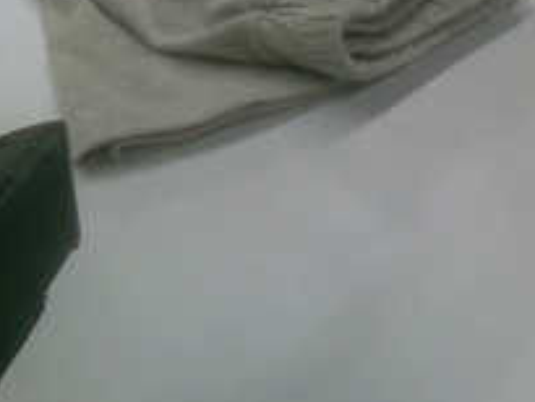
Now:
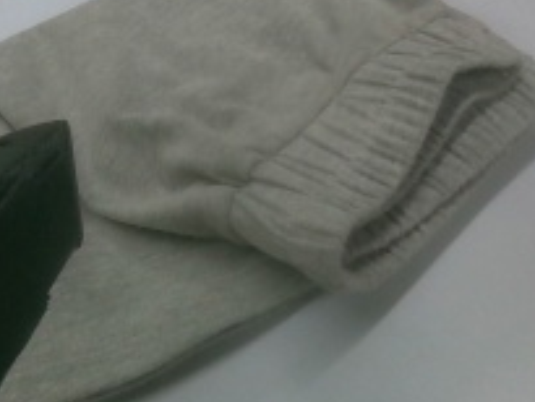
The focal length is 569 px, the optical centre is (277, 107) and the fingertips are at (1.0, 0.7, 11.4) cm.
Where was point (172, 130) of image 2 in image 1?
out of view
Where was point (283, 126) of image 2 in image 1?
out of view
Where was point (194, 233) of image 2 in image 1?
[232, 55]
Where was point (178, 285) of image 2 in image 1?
[219, 84]
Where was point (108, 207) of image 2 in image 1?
[164, 42]
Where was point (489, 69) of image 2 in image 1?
out of view
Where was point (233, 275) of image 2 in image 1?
[262, 80]
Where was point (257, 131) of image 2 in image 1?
out of view
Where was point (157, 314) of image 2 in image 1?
[203, 97]
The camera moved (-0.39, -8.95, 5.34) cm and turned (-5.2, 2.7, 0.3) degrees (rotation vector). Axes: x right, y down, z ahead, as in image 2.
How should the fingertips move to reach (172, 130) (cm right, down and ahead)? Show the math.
Match in image 1: out of view, so can't triangulate
Depth by eye ≈ 21.0 cm
Right of the camera = (x − centre x) × depth ÷ focal length = (172 − 277) × 21.0 ÷ 569 = -3.9 cm
Down from the camera = (y − centre y) × depth ÷ focal length = (130 − 107) × 21.0 ÷ 569 = 0.8 cm
From the fingertips = (right, down, depth) − fingertips = (-3.9, 0.8, 21.0) − (1.0, 0.7, 11.4) = (-4.9, 0.1, 9.6) cm
If I closed now, would that point be between the fingertips? no
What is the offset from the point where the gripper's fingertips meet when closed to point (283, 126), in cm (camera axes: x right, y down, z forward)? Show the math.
Match in image 1: out of view, so can't triangulate
Depth by eye ≈ 21.1 cm
Right of the camera = (x − centre x) × depth ÷ focal length = (283 − 277) × 21.1 ÷ 569 = 0.2 cm
Down from the camera = (y − centre y) × depth ÷ focal length = (126 − 107) × 21.1 ÷ 569 = 0.7 cm
From the fingertips = (right, down, depth) − fingertips = (0.2, 0.7, 21.1) − (1.0, 0.7, 11.4) = (-0.8, 0.0, 9.7) cm
If I closed now, would that point be between the fingertips? no
